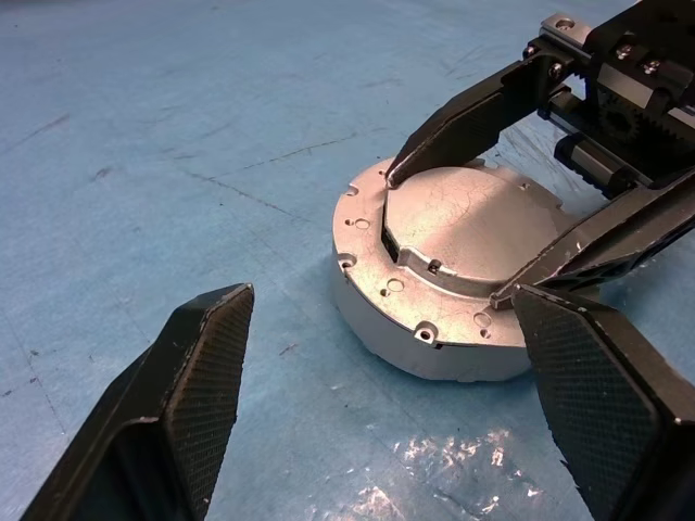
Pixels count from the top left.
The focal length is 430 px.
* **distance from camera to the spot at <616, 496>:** 6.7 cm
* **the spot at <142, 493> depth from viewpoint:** 6.2 cm
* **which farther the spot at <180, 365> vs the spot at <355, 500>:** the spot at <355, 500>
